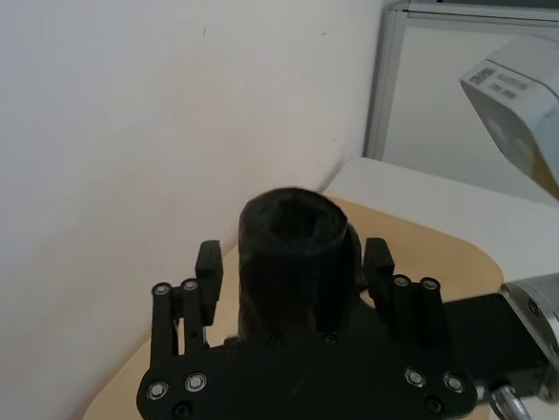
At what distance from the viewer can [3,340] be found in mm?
196

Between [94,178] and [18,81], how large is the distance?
0.063 metres

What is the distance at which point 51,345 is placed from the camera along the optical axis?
22.4 centimetres

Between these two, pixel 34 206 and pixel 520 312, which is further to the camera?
pixel 34 206

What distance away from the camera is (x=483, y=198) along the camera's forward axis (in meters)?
0.562

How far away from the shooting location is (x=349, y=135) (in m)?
0.621

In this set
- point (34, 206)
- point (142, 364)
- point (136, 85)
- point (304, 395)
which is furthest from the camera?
point (142, 364)

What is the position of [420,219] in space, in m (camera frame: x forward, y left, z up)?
(0.508, -0.191, -0.012)

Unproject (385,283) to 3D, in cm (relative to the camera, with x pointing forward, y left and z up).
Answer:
(15.3, -4.4, -3.0)

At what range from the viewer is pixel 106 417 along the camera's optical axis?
0.865 feet

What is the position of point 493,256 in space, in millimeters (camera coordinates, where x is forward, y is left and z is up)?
(452, -261, -56)

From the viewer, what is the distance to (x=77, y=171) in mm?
204

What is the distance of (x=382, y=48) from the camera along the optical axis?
618mm

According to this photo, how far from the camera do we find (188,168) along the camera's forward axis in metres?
0.285

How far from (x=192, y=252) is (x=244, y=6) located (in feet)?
0.661

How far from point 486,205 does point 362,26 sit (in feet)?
1.029

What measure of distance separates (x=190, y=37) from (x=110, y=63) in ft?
0.214

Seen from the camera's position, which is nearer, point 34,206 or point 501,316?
point 501,316

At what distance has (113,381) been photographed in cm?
26.5

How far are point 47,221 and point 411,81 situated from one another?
596 millimetres

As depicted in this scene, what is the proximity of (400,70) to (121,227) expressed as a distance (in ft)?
1.794

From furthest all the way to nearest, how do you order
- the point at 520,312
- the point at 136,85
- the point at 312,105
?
1. the point at 312,105
2. the point at 136,85
3. the point at 520,312

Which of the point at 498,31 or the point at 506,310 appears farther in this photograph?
the point at 498,31
